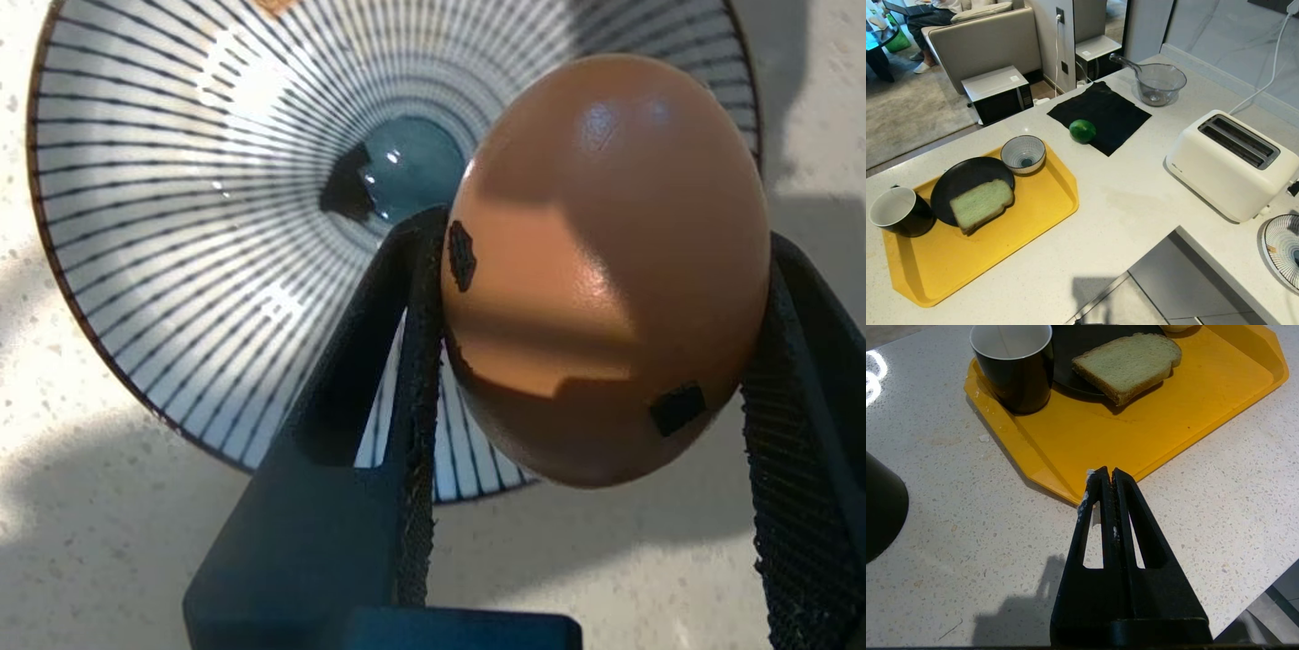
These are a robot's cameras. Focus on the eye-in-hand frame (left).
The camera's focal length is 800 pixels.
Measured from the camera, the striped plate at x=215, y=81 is 213 mm away.
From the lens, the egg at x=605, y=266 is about 83 mm away.
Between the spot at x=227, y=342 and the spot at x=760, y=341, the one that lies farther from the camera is the spot at x=227, y=342.
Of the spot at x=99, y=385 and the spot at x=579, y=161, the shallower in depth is the spot at x=579, y=161.
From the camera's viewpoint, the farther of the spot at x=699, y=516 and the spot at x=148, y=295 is the spot at x=699, y=516.
